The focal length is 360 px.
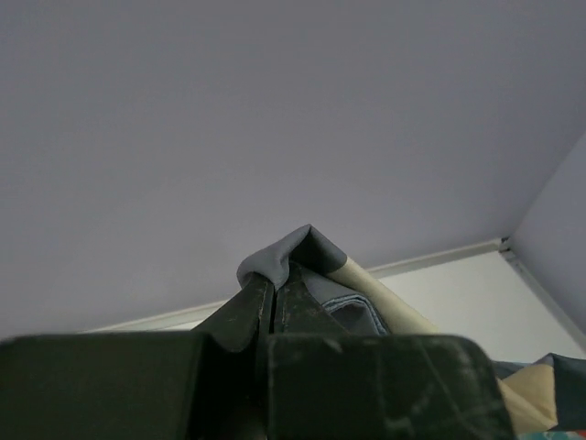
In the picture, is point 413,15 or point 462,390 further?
point 413,15

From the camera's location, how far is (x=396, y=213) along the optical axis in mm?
727

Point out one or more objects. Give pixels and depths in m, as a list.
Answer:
- mat (284, 252): 0.134 m

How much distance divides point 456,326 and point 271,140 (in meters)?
0.543

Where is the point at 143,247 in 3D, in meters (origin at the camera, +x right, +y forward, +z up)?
(-0.258, 0.605, -0.037)

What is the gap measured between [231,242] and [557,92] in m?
0.624

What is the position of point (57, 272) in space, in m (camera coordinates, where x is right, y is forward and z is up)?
(-0.398, 0.592, -0.079)

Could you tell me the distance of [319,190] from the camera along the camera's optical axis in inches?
24.49

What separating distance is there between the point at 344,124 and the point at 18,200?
1.534 ft

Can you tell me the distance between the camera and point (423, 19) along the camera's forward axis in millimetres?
452

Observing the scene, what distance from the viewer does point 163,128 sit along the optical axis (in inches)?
18.23

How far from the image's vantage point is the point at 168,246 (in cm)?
61.8

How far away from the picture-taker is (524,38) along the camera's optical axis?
0.512 metres

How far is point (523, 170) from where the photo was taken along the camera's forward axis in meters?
0.738

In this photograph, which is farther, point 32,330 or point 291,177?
point 32,330

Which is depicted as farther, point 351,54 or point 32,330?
point 32,330

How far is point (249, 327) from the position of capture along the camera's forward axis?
0.256 ft

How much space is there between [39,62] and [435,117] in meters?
0.534
